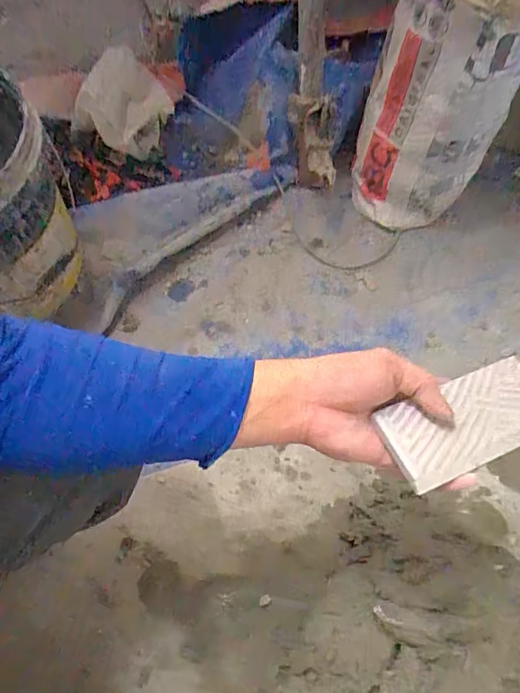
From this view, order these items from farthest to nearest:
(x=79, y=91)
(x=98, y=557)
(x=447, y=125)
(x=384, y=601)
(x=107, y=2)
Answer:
(x=79, y=91), (x=107, y=2), (x=447, y=125), (x=98, y=557), (x=384, y=601)

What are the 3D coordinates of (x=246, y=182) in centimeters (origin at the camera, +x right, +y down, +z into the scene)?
(-2.7, -31.9, 92.6)

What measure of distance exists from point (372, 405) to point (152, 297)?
1.818 ft

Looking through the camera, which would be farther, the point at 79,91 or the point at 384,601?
the point at 79,91

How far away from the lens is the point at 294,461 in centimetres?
67.1

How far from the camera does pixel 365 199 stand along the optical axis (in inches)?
37.06

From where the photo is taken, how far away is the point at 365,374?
0.34m

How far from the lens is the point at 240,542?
628mm

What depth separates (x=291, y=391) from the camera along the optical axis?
34.4cm

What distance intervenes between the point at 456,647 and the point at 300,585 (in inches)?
7.13

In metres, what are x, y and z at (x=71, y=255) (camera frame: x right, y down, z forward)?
(-0.289, -0.139, 0.728)

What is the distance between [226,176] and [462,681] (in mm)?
848

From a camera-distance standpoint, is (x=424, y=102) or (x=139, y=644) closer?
(x=139, y=644)

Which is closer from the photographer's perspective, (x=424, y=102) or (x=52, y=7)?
(x=424, y=102)

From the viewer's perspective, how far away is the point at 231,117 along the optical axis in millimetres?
948

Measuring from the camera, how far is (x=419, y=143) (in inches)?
29.55

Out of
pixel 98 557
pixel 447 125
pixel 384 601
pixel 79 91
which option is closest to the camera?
pixel 384 601

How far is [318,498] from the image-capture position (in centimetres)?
64.7

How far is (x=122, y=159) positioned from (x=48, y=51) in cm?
25.7

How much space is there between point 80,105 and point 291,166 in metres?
0.45

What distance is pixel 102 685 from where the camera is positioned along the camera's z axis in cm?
55.0

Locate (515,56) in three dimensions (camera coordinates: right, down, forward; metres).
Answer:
(0.339, -0.385, 0.633)

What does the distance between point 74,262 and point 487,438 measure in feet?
2.05
